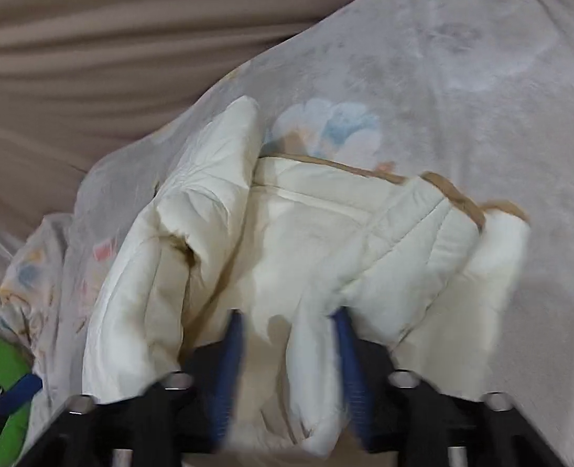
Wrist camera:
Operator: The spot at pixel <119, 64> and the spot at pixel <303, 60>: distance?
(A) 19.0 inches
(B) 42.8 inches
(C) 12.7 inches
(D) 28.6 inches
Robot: (C) 12.7 inches
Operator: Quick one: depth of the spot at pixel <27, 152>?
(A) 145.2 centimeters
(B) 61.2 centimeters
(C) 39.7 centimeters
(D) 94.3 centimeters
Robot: (B) 61.2 centimeters
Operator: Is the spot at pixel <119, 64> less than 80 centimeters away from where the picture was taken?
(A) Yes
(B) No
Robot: (A) Yes
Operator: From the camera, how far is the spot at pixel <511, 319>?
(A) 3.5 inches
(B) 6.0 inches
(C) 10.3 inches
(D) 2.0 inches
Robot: (B) 6.0 inches
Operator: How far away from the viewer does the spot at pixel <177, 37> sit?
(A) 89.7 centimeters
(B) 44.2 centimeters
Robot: (B) 44.2 centimeters
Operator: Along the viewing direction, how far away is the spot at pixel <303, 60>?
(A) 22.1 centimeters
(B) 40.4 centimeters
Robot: (B) 40.4 centimeters
